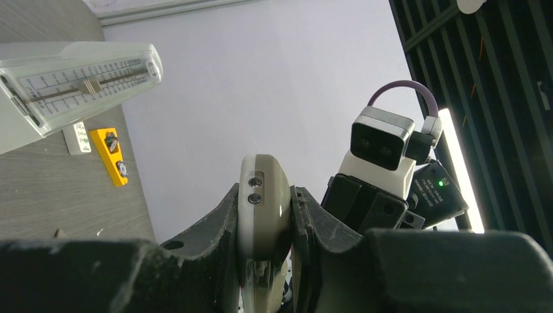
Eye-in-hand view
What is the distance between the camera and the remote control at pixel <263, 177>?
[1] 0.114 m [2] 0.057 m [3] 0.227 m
[1] 0.114 m
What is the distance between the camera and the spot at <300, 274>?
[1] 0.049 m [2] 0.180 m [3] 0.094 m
[3] 0.094 m
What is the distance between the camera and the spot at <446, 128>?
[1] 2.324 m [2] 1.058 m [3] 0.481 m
[1] 2.324 m
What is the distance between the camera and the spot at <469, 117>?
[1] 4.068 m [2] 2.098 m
[2] 2.098 m
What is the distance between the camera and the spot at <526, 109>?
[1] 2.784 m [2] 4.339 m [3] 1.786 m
[3] 1.786 m
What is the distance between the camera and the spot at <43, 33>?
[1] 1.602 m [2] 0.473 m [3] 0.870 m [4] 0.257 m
[2] 0.473 m
